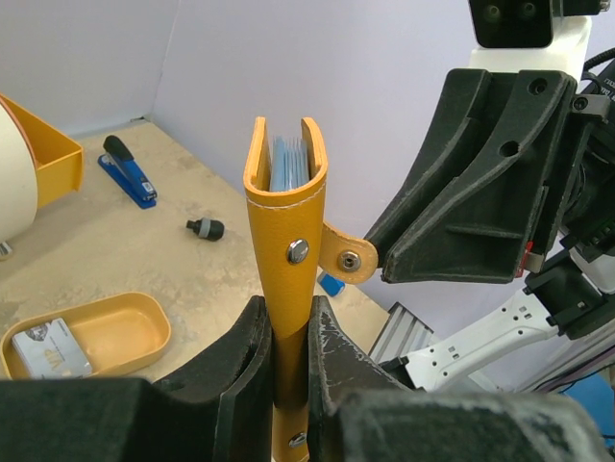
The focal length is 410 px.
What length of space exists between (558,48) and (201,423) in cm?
23.4

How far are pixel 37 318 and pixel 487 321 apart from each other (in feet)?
1.873

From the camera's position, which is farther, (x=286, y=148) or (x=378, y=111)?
(x=378, y=111)

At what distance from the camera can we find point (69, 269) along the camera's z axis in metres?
0.621

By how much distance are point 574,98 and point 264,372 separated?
0.195 m

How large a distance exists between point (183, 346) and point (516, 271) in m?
0.526

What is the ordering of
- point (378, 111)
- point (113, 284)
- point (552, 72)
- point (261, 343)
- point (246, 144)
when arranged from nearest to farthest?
point (261, 343)
point (552, 72)
point (113, 284)
point (378, 111)
point (246, 144)

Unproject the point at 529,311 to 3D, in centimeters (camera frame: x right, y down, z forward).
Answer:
(28.1, 10.1, 51.2)

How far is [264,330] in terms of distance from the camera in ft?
0.349

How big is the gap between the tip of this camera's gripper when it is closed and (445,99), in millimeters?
137

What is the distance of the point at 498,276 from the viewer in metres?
0.199

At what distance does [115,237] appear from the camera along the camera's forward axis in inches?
27.50

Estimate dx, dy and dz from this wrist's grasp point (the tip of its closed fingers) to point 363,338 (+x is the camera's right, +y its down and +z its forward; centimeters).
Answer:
(11.2, 17.9, 63.8)

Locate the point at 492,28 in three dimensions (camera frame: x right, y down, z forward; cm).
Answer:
(9.7, -10.6, 21.3)

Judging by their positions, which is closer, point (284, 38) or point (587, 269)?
point (587, 269)

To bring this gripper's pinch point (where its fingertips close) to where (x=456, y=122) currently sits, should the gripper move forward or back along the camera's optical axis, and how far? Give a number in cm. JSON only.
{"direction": "forward", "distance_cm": 5.3}

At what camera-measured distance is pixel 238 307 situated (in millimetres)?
708

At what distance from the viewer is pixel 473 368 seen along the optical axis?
0.527 meters

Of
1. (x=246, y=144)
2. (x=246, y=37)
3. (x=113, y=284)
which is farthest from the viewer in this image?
(x=246, y=144)

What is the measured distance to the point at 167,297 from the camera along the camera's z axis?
0.659m

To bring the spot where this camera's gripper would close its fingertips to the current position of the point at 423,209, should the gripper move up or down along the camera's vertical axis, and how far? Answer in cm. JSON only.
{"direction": "up", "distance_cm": 3.6}

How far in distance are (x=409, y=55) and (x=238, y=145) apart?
1.357 ft

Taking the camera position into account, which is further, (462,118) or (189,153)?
(189,153)

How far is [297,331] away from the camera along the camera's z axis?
0.113 meters

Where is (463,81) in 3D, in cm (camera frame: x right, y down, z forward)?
(8.0, -7.7, 21.0)

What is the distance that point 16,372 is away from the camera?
0.475 meters

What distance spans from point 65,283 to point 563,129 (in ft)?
2.092
